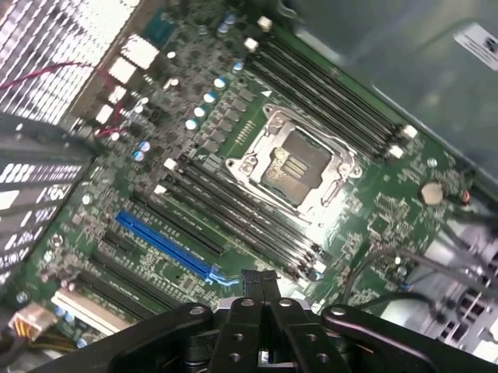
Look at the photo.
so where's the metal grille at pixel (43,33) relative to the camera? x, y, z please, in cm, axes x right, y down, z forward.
(-10.4, -8.0, 15.4)
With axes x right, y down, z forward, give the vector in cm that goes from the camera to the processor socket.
(4.1, -2.0, 26.1)
